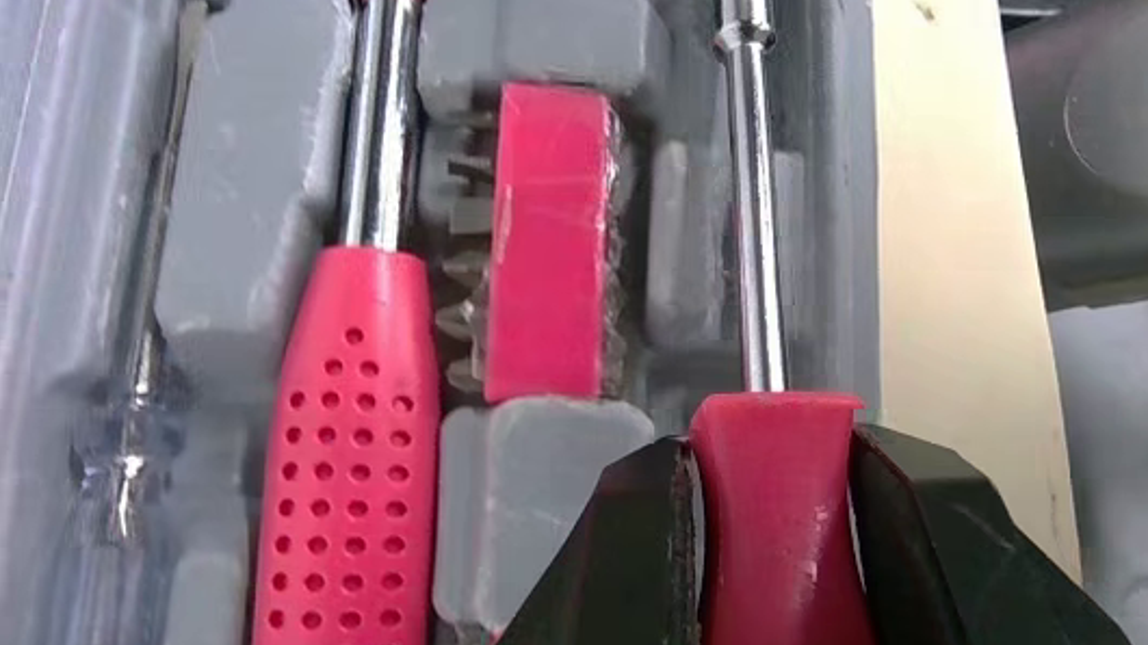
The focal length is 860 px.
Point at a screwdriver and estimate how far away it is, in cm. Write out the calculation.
Location: (345, 559)
Edges: (276, 405), (436, 414)
Apparent size = √((436 − 276)² + (414 − 405)²) = 160 px
Physical size ≈ 2.1 cm
Depth = focal length × physical size / apparent size = 860 × 2.1 / 160 = 11.3 cm
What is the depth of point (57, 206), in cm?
11.1
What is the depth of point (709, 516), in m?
0.09
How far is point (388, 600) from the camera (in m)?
0.11
